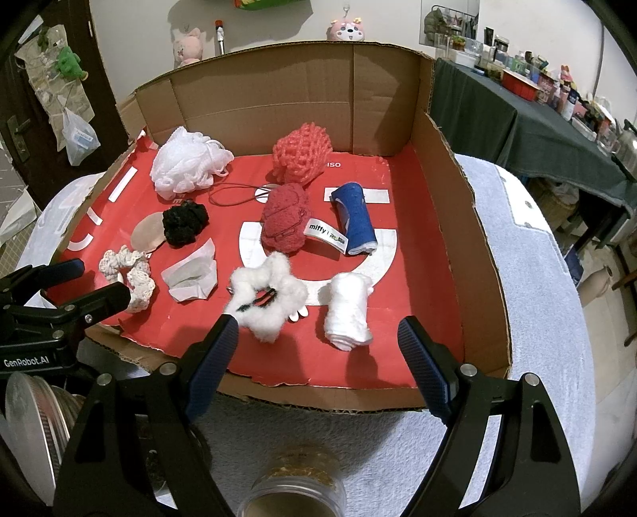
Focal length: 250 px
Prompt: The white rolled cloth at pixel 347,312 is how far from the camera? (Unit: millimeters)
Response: 144 mm

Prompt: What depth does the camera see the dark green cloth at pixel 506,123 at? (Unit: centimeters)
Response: 44.5 cm

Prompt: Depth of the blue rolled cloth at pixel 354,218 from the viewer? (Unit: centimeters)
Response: 19.8 cm

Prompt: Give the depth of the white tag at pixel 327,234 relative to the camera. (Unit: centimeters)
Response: 17.8 cm

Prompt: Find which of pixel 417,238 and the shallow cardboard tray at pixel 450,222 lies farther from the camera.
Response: pixel 417,238

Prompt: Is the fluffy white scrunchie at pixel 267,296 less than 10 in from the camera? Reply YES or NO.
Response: YES

